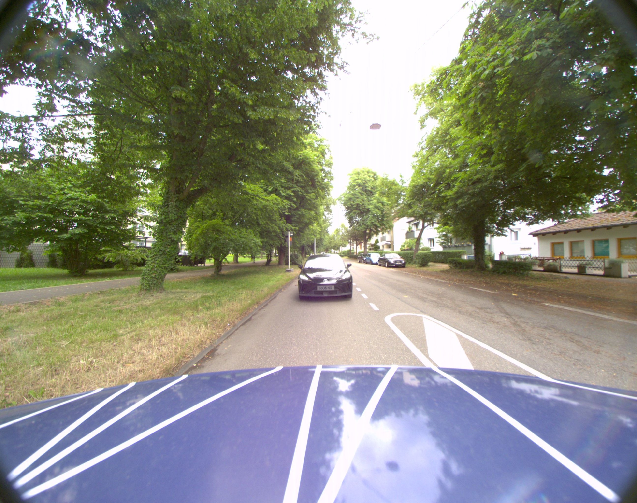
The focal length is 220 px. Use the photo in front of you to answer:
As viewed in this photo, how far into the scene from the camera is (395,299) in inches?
302

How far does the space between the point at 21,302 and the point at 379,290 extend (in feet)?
37.7

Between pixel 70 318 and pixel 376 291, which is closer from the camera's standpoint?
pixel 70 318

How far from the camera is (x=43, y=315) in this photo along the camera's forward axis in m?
5.49

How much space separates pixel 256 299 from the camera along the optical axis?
7242 millimetres

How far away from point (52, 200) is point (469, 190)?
18905 millimetres

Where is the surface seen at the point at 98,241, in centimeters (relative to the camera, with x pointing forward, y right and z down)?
(1239, -1223, -69)

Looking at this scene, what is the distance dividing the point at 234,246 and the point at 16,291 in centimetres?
738

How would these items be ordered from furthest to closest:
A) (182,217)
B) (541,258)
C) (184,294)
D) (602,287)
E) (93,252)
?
(541,258) → (93,252) → (602,287) → (184,294) → (182,217)

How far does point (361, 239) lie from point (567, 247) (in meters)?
35.8

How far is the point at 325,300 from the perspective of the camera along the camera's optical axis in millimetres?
7806

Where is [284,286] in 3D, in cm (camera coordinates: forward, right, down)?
(1065, -170, 156)

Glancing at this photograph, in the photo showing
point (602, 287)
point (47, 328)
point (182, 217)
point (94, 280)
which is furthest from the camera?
point (94, 280)

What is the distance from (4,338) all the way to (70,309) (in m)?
2.46

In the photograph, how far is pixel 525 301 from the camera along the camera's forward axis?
7082mm

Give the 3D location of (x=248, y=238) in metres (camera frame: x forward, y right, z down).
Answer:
(10.27, -3.27, -0.73)

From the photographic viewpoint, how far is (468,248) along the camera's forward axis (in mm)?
22224

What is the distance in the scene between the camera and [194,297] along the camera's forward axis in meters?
7.37

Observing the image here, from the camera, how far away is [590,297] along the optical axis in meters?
7.49

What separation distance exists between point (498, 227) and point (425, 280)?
5691mm

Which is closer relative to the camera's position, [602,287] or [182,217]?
[182,217]

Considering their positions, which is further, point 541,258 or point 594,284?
point 541,258

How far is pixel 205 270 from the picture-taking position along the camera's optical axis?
18.6m
